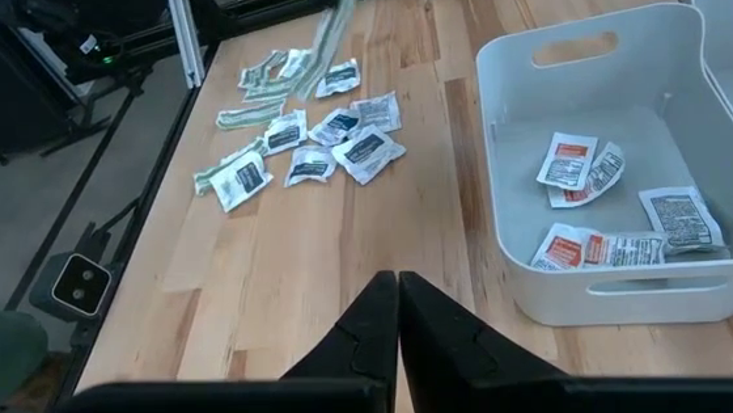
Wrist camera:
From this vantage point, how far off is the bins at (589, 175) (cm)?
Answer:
Maybe 30.2 cm.
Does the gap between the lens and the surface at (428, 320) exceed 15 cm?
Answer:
No.
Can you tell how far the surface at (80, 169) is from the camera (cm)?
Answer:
About 219.7 cm from the camera.
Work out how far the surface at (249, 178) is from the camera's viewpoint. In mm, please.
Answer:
Roughly 416 mm.
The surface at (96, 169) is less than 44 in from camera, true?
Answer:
No.
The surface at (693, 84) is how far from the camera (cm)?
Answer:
I'd say 28.0 cm.
